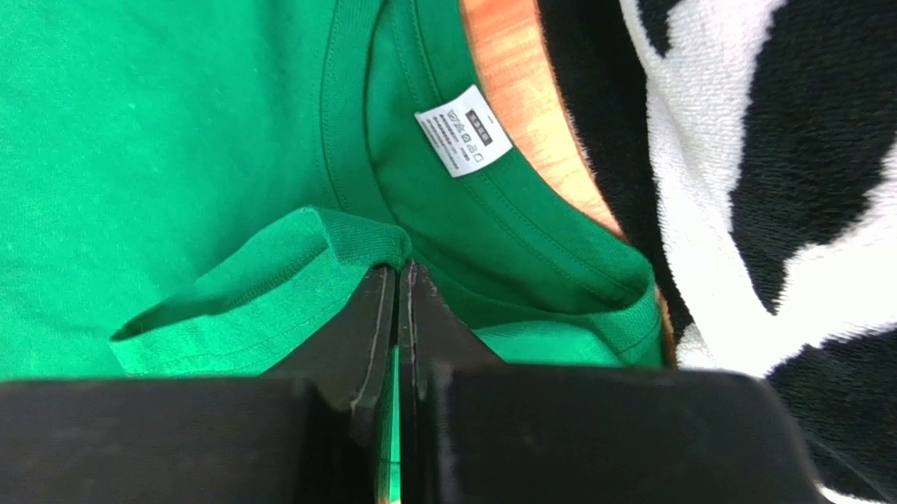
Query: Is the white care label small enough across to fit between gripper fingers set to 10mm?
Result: Nope.
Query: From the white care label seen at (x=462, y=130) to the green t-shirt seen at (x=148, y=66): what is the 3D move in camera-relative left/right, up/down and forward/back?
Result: Left 136mm, then up 31mm, then forward 20mm.
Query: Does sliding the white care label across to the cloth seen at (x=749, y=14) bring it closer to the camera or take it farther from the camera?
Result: Closer.
